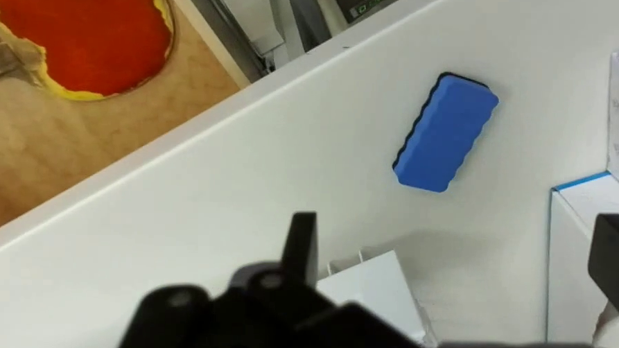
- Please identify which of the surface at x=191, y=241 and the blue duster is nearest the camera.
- The blue duster
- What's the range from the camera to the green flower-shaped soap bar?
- Not found
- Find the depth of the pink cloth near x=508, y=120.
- Not found
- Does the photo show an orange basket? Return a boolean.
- False
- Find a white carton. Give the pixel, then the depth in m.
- x=572, y=271, 0.521 meters
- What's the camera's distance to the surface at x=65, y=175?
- 0.623 meters
